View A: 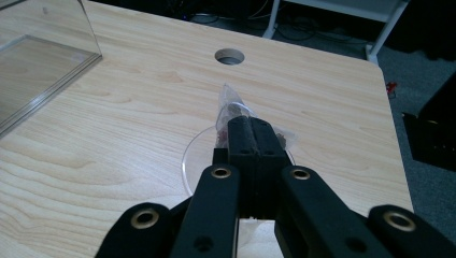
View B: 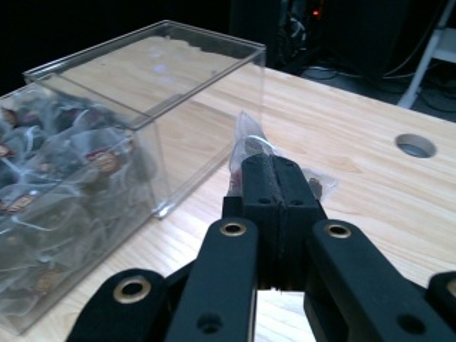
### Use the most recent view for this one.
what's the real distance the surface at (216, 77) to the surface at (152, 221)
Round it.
15 centimetres

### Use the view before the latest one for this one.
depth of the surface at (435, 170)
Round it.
111 centimetres

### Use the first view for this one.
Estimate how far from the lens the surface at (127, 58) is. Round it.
37 centimetres

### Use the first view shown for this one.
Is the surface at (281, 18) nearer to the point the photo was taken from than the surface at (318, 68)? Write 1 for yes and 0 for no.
0

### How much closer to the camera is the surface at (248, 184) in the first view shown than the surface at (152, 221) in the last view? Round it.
22 centimetres

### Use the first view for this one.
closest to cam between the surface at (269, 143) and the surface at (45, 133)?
the surface at (269, 143)

